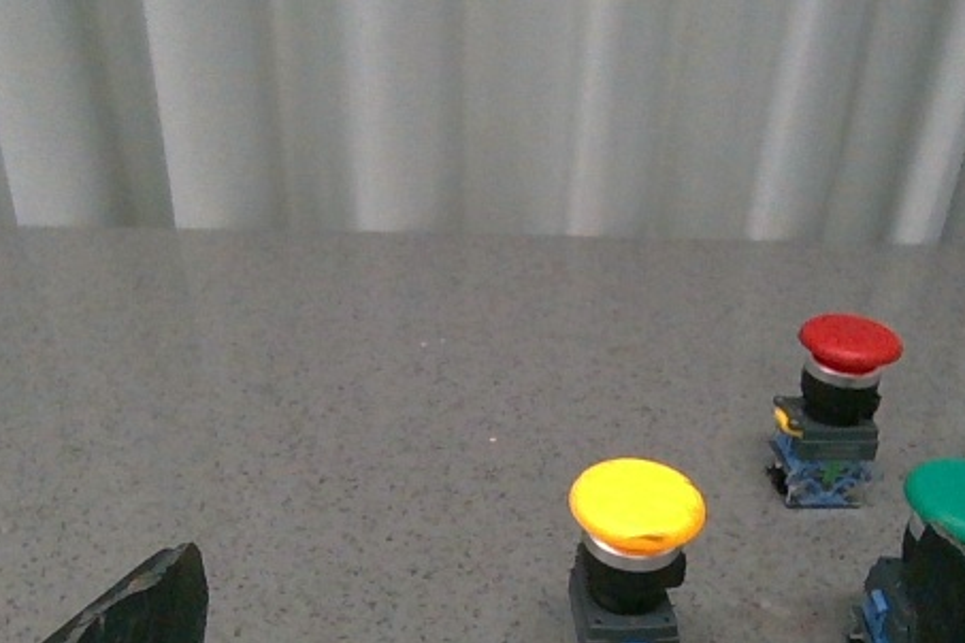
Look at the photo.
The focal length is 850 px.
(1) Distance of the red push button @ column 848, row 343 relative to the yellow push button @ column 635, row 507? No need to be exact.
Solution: 14 centimetres.
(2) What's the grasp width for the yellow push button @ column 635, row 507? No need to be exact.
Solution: 4 centimetres.
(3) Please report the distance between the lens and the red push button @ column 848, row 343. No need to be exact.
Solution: 33 centimetres.
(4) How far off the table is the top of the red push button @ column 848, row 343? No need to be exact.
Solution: 8 centimetres.
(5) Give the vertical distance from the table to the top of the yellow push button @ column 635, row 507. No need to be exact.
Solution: 7 centimetres.
